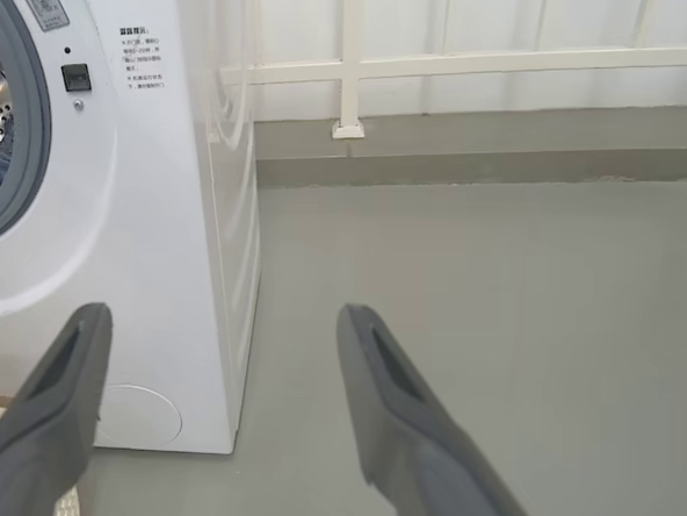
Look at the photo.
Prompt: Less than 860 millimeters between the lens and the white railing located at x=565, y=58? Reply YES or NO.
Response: NO

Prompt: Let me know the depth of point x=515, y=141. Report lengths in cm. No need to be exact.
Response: 128 centimeters

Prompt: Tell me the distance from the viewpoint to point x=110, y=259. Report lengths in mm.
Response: 476 millimeters

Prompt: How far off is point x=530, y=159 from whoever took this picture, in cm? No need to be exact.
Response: 125 centimeters

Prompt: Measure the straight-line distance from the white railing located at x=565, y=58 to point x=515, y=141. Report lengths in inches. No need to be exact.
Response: 7 inches

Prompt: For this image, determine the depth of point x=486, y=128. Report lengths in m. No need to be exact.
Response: 1.34 meters

